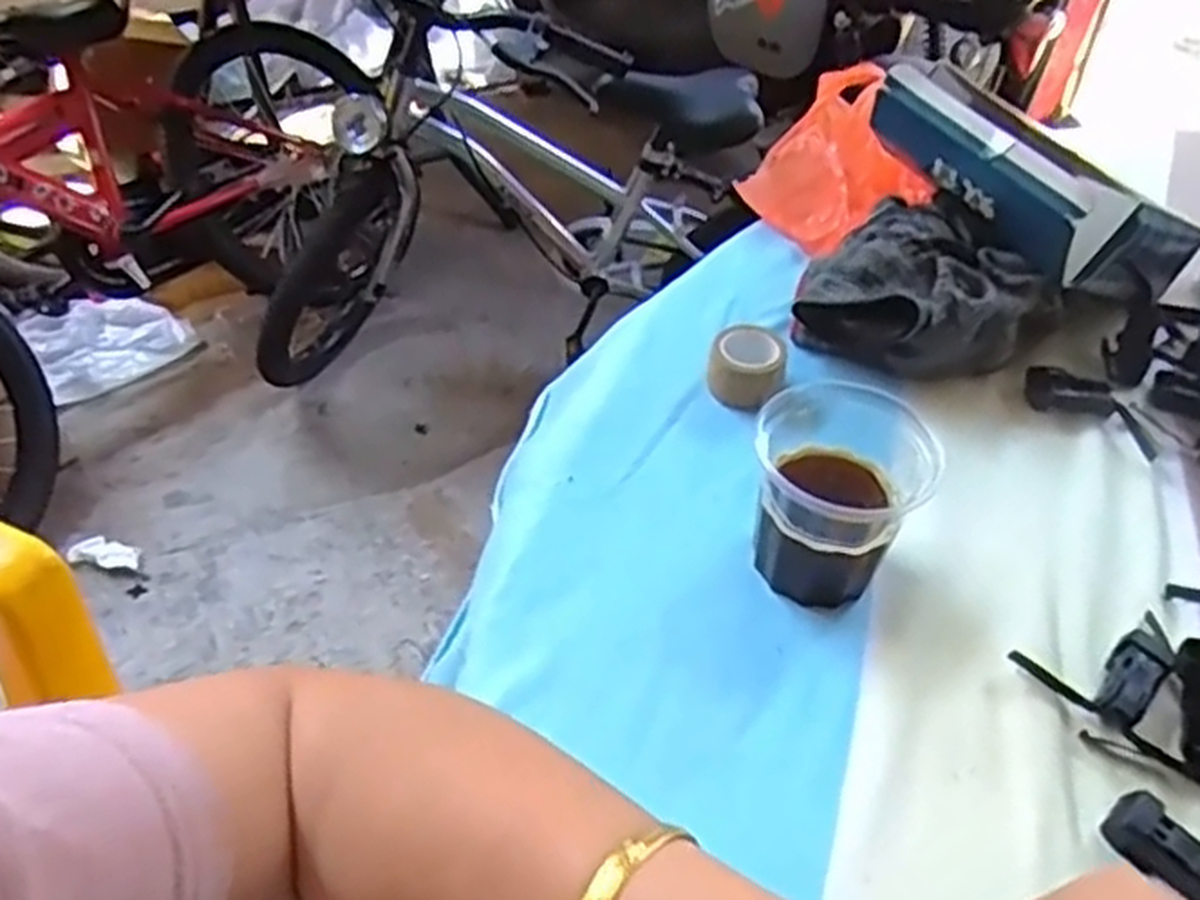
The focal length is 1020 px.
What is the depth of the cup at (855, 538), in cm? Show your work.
Edge pixels: (833, 378), (833, 608)
Real size ≈ 9.5 cm
Apparent size = 608 − 378 = 230 px
Depth = focal length × real size ÷ apparent size = 1020 × 9.5 ÷ 230 = 42.1 cm
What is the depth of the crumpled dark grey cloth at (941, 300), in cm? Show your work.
Edge pixels: (793, 300), (1058, 299)
Real size ≈ 13.9 cm
Apparent size = √((1058 − 793)² + (300 − 299)²) = 265 px
Depth = focal length × real size ÷ apparent size = 1020 × 13.9 ÷ 265 = 53.5 cm
